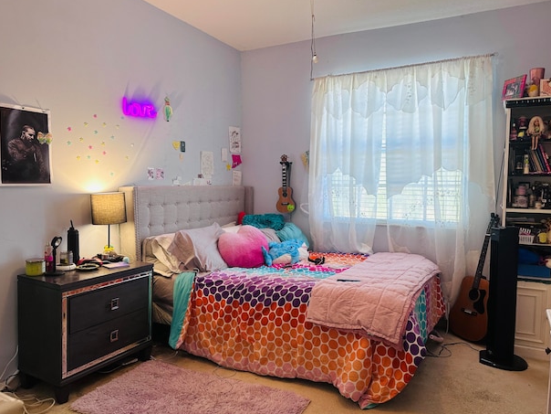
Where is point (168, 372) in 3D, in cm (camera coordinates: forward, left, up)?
(268, 71, -110)

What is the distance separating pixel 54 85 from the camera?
104 inches

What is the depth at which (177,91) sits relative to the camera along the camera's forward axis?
143 inches

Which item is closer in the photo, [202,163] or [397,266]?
[397,266]

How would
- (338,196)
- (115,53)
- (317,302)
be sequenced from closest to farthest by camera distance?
(317,302) → (115,53) → (338,196)

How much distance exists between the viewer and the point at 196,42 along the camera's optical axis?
384 centimetres

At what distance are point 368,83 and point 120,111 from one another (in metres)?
2.19

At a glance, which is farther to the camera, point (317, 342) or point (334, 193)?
point (334, 193)

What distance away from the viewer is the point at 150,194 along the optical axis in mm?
3219

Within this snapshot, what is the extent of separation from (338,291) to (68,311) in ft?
5.15

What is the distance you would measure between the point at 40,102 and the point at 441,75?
3098 millimetres

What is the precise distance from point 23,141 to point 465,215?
331cm

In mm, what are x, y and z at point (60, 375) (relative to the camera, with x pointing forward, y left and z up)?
(2265, 1206, -943)

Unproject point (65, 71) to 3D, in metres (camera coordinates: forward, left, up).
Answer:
(2.71, 1.40, 0.90)

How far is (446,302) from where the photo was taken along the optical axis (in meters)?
3.43

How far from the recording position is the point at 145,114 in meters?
3.31

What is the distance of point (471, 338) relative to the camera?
3.22 m

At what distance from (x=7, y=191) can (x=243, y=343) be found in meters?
1.74

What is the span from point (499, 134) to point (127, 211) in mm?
3100

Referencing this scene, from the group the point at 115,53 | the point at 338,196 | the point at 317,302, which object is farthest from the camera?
the point at 338,196

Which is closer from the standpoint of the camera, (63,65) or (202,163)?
(63,65)

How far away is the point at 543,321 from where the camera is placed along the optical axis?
2.95 m

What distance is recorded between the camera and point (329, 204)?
3.96 m
